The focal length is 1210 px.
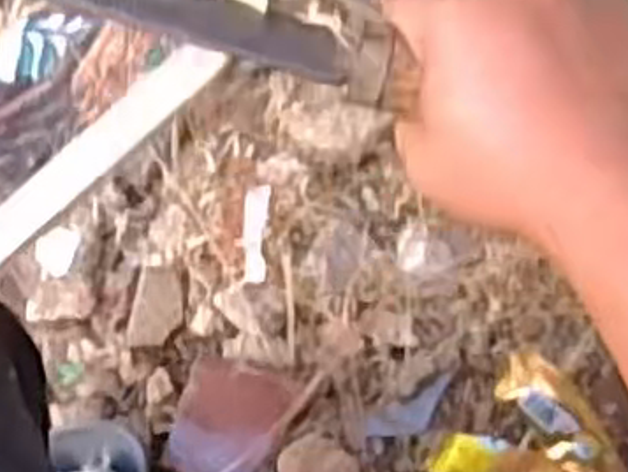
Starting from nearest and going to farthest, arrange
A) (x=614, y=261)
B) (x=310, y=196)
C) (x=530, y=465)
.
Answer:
(x=614, y=261) < (x=530, y=465) < (x=310, y=196)

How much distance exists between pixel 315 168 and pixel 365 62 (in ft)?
1.408

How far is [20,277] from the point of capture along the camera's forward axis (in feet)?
2.765

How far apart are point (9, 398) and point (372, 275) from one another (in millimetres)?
386

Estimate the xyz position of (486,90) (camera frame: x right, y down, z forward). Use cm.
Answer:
(5.8, -4.9, 41.1)

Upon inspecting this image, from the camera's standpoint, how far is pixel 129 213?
2.793 feet

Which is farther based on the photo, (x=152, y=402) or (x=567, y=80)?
(x=152, y=402)

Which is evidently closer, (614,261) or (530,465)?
(614,261)

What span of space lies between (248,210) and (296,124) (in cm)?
7.6

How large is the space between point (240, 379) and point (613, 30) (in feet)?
1.463

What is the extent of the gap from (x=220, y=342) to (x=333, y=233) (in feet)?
0.369

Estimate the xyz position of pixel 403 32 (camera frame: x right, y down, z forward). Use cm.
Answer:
(3.3, -7.5, 44.5)

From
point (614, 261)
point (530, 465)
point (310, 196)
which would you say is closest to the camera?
point (614, 261)

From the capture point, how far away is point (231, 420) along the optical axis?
31.41 inches

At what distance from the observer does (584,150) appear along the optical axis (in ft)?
1.270

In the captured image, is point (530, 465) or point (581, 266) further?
point (530, 465)

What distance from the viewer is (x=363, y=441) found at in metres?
0.814

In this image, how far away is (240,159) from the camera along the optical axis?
0.871 m

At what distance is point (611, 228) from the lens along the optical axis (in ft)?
1.240

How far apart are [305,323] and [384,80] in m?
0.404

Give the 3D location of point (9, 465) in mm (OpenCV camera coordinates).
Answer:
(-113, 85, 448)

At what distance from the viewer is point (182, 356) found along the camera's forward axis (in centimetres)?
83.6

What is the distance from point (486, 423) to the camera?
82.9cm
